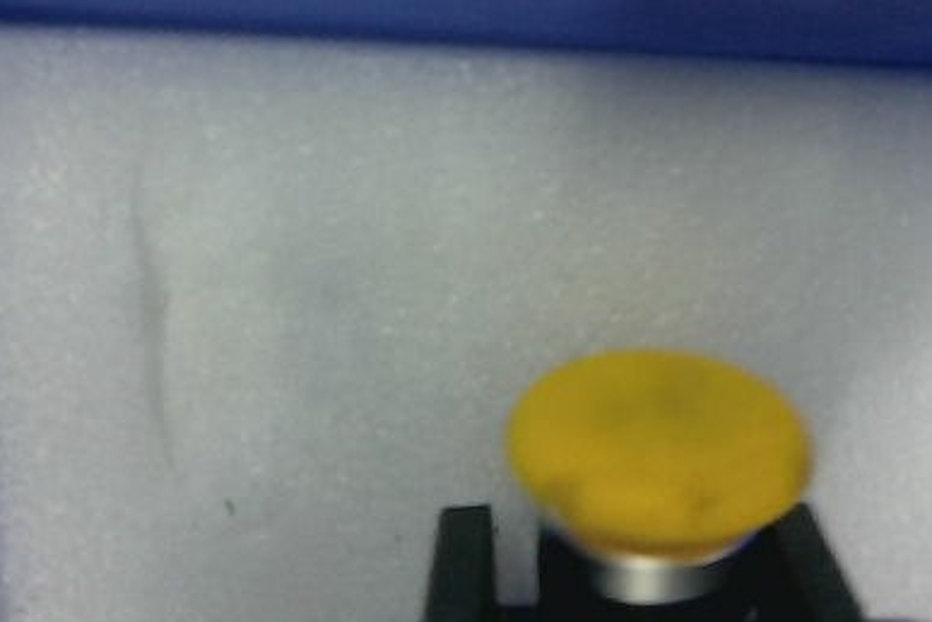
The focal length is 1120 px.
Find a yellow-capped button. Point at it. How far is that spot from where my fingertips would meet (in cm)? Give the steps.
Where the fingertips would meet: pixel (623, 573), depth: about 16.0 cm
Yellow-capped button: pixel (651, 452), depth: about 14.8 cm
Ahead = object depth - fingertip depth = 14.8 - 16.0 = -1.2 cm
Right of the fingertips: about 0.3 cm
Down from the fingertips: about -2.0 cm
Straight-line distance = sqrt(ahead^2 + right^2 + down^2) = sqrt((-1.2)^2 + 0.3^2 + (-2.0)^2) = 2.4 cm
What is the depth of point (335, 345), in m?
0.162
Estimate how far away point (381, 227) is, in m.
0.159
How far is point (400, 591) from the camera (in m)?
0.171
